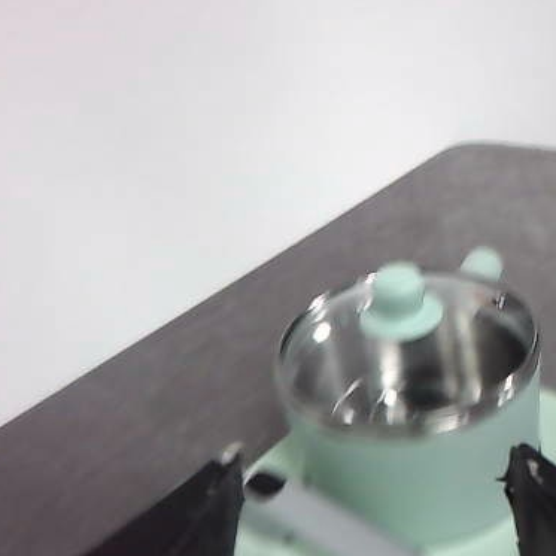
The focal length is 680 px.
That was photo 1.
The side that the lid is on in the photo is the right.
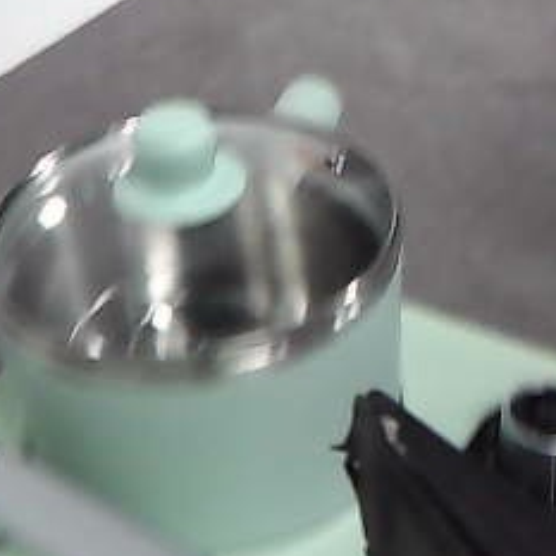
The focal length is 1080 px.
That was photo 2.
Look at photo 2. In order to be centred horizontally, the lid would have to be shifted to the right.
